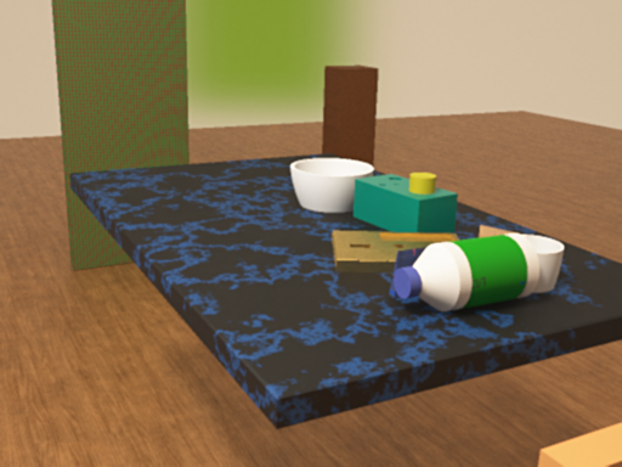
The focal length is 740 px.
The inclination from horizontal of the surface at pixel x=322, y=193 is 75°.
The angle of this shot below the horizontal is 17°.
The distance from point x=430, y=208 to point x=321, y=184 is 0.175 meters.
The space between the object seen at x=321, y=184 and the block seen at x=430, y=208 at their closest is 0.010 meters.
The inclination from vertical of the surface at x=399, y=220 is 0°.
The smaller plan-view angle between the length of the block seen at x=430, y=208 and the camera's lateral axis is 55°.
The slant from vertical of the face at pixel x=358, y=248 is 88°.
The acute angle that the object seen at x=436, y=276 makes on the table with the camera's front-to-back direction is 64°.
